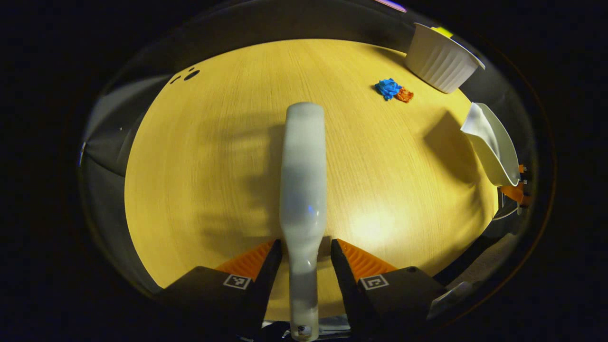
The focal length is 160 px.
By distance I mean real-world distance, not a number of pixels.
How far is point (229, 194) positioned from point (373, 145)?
0.16 meters

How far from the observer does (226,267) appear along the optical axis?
7.0 centimetres

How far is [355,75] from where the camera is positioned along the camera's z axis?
17.5 centimetres

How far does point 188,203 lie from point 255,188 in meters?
0.09

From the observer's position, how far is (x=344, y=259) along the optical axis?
0.287 ft

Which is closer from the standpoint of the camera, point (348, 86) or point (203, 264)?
point (203, 264)

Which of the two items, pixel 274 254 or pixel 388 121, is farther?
pixel 388 121

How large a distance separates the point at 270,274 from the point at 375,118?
0.20 m

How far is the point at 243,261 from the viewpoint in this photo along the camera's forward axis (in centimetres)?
8.2

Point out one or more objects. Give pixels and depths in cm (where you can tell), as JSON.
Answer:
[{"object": "broom", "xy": [303, 190]}, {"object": "desktop", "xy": [199, 166], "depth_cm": 14.2}]

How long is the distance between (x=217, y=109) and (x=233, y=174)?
0.346 feet

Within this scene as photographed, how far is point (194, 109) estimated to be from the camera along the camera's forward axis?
0.517ft

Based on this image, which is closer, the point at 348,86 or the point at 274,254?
the point at 274,254

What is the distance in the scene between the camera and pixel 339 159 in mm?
147

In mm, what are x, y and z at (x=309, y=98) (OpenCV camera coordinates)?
(8, -102, 162)

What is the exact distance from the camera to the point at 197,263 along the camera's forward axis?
0.382 ft

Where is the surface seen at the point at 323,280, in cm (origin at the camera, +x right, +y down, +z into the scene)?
(2.1, 12.4, 11.6)

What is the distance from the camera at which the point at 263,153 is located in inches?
5.74
